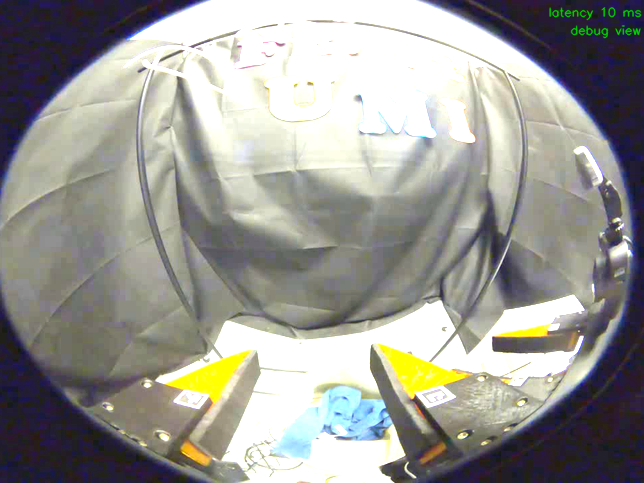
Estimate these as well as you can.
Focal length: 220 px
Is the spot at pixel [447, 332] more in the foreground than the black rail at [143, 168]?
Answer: No
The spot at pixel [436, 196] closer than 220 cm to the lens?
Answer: Yes
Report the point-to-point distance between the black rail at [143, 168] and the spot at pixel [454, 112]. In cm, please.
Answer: 130.0 cm
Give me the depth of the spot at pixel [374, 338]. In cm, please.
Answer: 99.4 cm
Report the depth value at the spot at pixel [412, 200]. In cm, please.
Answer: 89.4 cm
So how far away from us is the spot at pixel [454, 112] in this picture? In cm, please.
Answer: 74.4 cm
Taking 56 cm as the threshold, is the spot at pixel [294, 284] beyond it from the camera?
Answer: Yes
